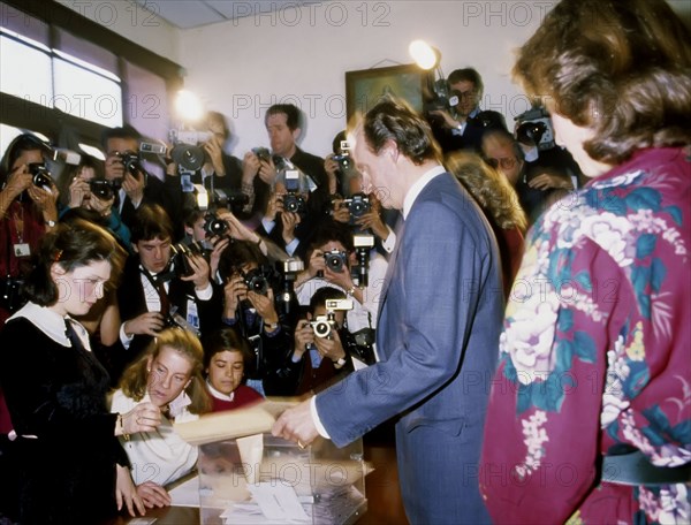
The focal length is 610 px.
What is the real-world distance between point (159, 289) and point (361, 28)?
216 centimetres

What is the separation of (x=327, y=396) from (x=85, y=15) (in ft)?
10.6

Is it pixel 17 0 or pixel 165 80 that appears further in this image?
pixel 165 80

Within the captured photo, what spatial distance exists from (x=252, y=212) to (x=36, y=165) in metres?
1.27

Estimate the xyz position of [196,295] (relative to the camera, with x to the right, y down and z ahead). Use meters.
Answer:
(-0.84, 0.18, 3.42)

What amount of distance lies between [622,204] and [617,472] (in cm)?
31

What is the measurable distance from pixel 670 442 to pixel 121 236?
10.3ft

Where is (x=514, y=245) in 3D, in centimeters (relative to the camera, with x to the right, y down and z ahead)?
(59, -6, 214)

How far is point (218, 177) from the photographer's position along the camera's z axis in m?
3.71

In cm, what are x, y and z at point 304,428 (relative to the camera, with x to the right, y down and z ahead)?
(-8, 32, 118)

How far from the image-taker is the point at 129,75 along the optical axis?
3861 millimetres

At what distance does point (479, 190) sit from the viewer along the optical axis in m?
2.12

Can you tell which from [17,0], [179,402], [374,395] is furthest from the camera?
[17,0]

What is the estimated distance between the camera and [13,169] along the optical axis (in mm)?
2861

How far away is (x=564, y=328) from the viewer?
0.65 m

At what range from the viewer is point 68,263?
1889 mm

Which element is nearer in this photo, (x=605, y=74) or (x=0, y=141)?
(x=605, y=74)

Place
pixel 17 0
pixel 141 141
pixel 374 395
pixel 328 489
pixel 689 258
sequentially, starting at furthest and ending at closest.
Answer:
pixel 141 141
pixel 17 0
pixel 328 489
pixel 374 395
pixel 689 258

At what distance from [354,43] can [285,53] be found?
0.49 m

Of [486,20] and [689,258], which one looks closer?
[689,258]

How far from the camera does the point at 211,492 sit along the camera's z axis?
1.40 meters

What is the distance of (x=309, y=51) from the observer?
4125 millimetres

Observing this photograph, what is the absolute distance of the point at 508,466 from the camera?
70cm
